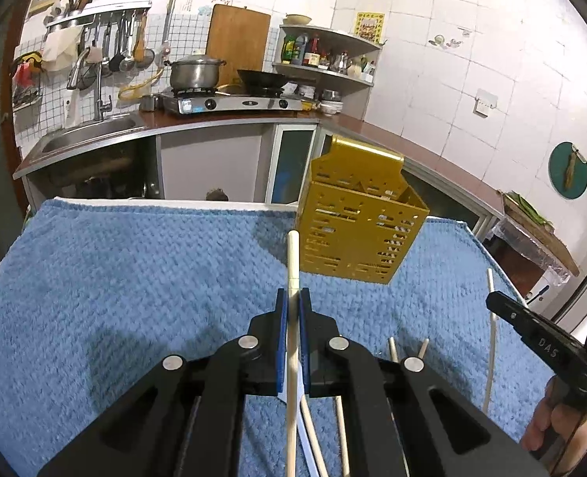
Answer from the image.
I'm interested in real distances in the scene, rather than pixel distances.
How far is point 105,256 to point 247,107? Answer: About 99.5 cm.
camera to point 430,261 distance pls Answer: Maybe 40.6 cm.
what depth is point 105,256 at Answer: The camera is 26.5 cm from point 105,256.
